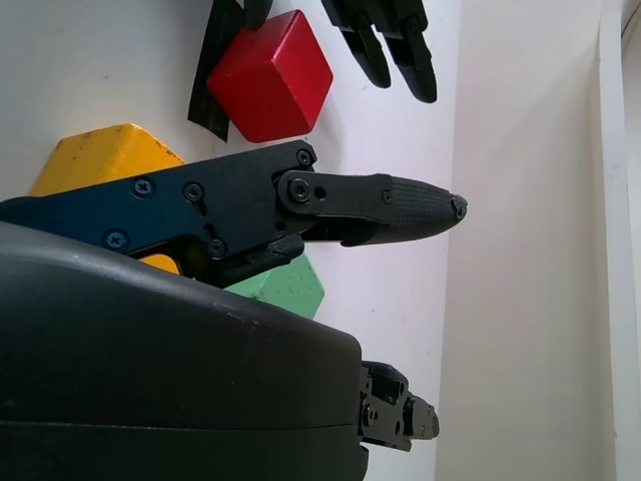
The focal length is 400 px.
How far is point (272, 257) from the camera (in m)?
0.09
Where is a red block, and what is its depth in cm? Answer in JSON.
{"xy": [270, 82], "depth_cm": 19.6}
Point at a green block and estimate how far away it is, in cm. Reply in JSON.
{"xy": [292, 288], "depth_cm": 19.8}
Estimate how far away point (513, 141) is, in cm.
85.6
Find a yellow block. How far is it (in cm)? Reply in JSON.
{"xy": [116, 152], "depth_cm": 11.9}
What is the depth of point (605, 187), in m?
0.64
